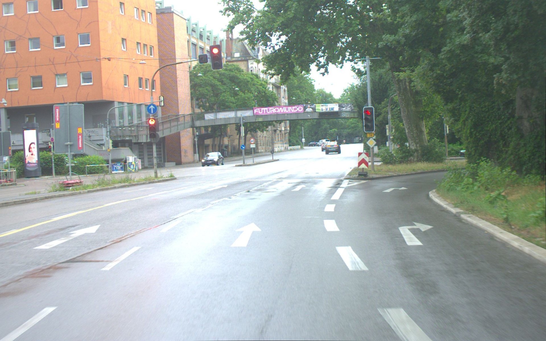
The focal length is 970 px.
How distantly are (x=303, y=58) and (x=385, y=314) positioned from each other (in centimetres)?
5004

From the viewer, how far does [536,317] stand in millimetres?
8856

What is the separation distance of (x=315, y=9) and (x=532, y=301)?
47.5 meters

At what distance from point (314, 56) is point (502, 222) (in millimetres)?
39273

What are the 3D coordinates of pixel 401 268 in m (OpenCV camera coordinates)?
(1.67, 1.30, 12.50)

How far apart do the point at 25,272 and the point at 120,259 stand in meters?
1.60

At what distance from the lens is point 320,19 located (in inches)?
2372

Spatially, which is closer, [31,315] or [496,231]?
[31,315]

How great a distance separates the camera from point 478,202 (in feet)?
76.5

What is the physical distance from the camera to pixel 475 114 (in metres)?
36.0

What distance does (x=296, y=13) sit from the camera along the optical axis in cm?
5671

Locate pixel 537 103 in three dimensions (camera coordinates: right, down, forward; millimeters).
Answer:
(8504, -2004, 31086)

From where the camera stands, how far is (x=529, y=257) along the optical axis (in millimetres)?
13390

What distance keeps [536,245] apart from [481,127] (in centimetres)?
2185

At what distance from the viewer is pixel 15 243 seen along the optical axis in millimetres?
16818

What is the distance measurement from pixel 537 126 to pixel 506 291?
71.1 ft

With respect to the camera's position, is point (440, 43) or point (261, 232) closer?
point (261, 232)

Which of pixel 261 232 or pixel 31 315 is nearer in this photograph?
pixel 31 315

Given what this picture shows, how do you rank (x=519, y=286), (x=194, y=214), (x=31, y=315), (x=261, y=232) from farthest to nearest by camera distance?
(x=194, y=214)
(x=261, y=232)
(x=519, y=286)
(x=31, y=315)

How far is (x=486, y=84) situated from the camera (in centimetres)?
3005

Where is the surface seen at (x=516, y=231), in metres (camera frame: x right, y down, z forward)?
(4.18, 1.10, 16.60)

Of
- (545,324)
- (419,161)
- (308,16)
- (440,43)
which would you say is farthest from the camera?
(419,161)

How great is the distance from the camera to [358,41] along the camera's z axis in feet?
218
